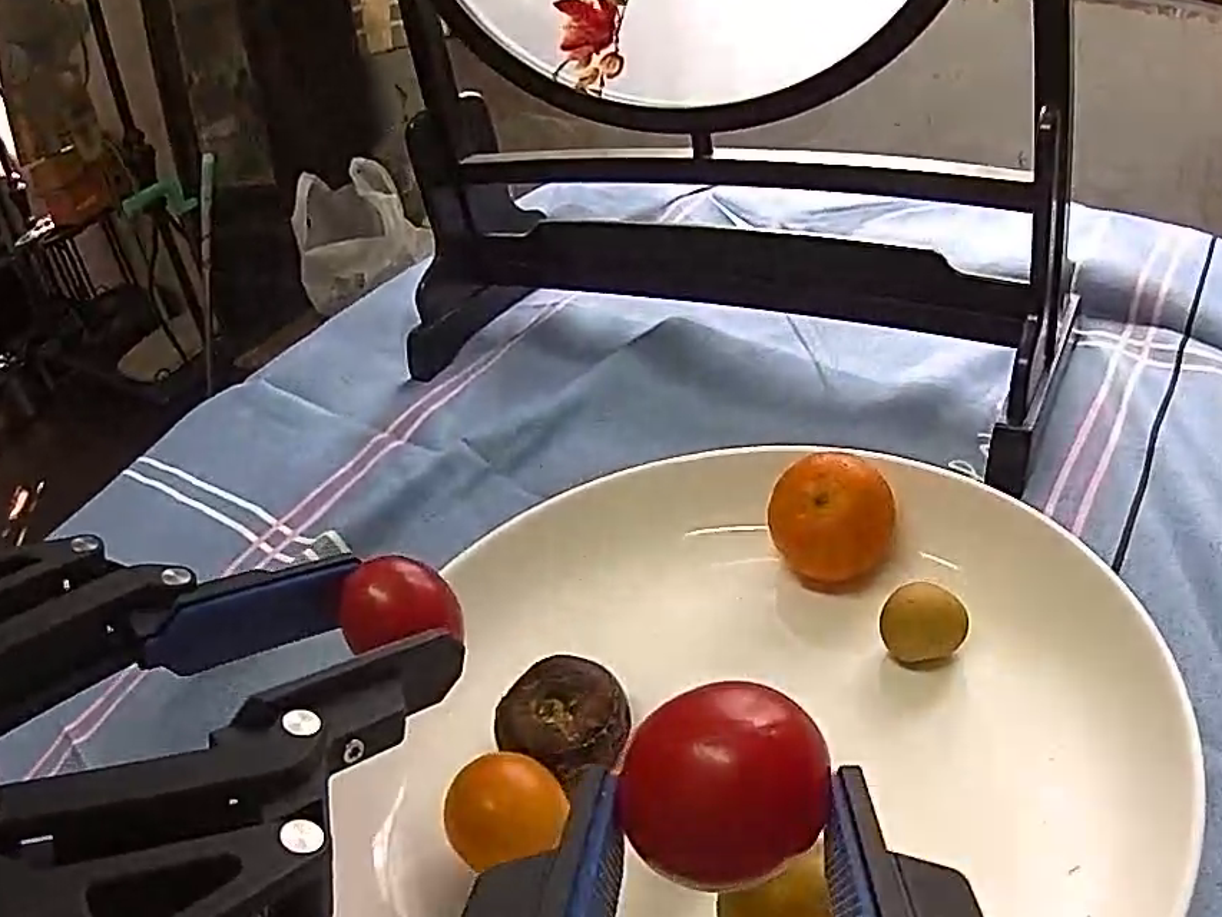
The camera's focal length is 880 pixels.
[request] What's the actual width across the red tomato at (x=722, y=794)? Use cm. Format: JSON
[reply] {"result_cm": 2.8}
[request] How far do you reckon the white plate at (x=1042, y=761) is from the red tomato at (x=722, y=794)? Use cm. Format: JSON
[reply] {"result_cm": 17.0}
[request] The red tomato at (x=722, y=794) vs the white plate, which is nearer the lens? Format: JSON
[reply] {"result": "red tomato"}
